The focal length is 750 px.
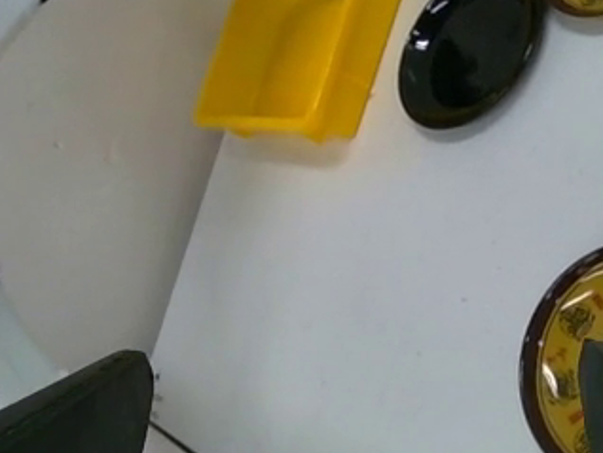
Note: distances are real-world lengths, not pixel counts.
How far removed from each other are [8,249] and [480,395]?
564mm

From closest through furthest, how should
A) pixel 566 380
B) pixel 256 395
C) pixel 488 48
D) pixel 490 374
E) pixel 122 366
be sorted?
pixel 122 366, pixel 566 380, pixel 490 374, pixel 488 48, pixel 256 395

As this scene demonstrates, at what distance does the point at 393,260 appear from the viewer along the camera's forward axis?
61.8 centimetres

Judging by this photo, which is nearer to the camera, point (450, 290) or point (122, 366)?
point (122, 366)

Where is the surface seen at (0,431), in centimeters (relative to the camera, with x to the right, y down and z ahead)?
(-4.0, 2.7, 10.3)

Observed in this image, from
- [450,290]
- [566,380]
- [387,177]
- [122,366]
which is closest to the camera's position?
[122,366]

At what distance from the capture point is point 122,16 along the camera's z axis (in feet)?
2.960

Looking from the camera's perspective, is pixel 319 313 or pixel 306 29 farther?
pixel 306 29

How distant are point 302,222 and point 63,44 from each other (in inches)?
13.81

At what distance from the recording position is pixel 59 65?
0.867m

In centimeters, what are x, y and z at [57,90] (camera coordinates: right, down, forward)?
(-26.5, -14.9, 86.8)

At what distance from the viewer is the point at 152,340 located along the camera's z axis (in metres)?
0.941

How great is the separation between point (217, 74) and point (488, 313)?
0.474 metres

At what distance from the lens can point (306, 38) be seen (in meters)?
0.842

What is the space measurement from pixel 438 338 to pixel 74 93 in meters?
0.534

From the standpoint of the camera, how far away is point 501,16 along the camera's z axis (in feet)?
1.961

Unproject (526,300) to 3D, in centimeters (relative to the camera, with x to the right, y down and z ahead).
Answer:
(15.4, 5.0, 49.8)

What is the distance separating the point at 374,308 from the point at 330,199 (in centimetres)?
13.6

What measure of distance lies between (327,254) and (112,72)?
37.5 cm

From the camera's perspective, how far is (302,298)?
70.3cm

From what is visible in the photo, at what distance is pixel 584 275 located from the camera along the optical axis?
0.459 metres

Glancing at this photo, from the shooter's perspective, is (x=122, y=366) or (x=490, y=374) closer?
(x=122, y=366)

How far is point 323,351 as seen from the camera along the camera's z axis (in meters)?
0.656
